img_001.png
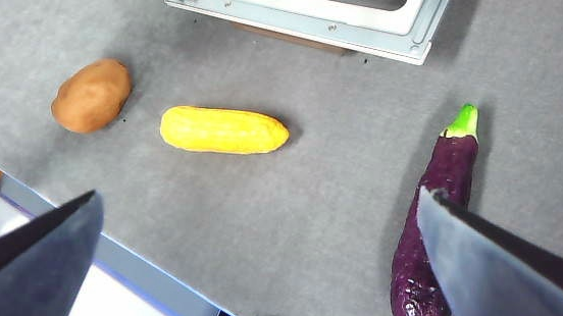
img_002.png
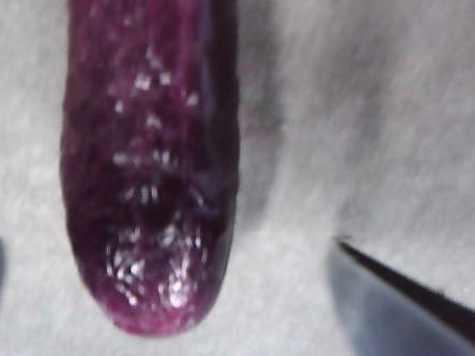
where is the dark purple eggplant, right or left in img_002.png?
left
